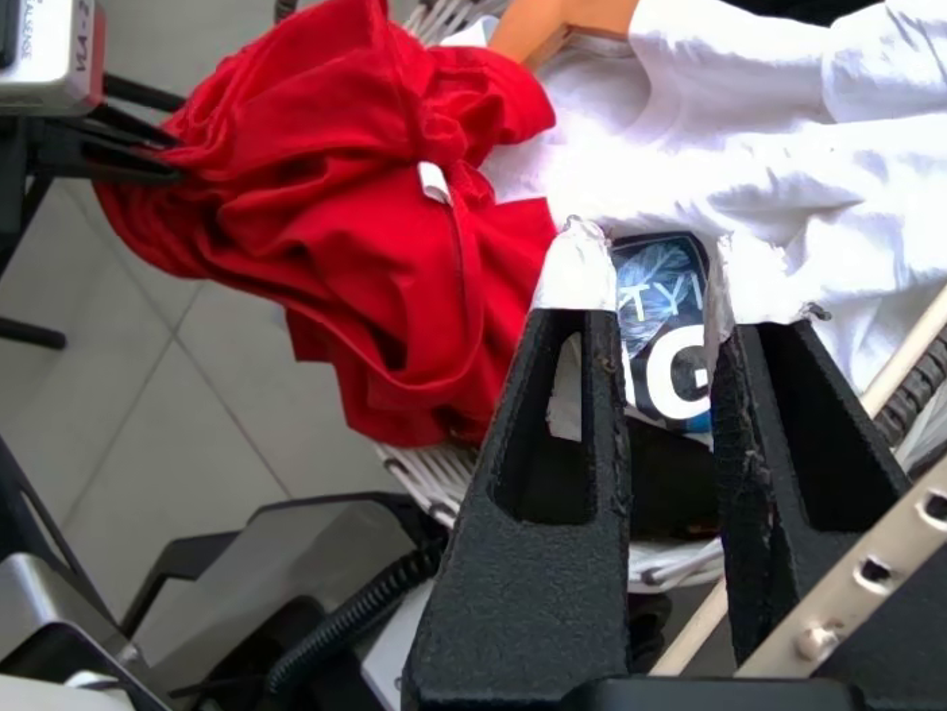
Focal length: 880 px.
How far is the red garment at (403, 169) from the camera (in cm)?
42.1
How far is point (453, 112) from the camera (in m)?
0.400
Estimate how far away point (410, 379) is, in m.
0.384
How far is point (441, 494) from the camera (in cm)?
44.9
